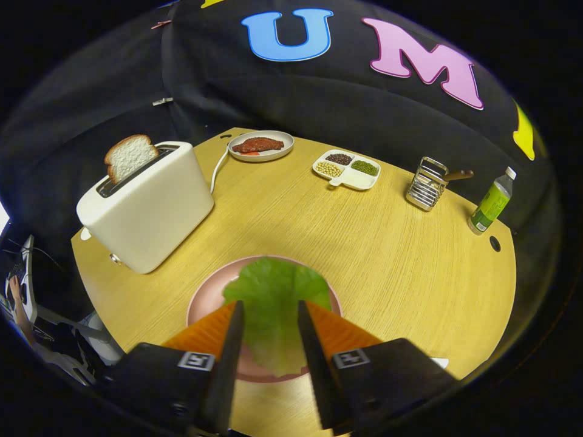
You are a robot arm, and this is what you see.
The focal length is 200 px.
Input: Could you check which is nearer to the camera, the surface at [253, 94] or the surface at [368, 267]?
[a] the surface at [253, 94] [b] the surface at [368, 267]
Output: [b] the surface at [368, 267]
Input: Find the depth of the surface at [379, 226].
[a] 192 millimeters [b] 345 millimeters
Output: [b] 345 millimeters
Input: Depth-wise, the surface at [435, 237] or the surface at [167, 180]: which comes first?
[a] the surface at [435, 237] [b] the surface at [167, 180]
Output: [b] the surface at [167, 180]
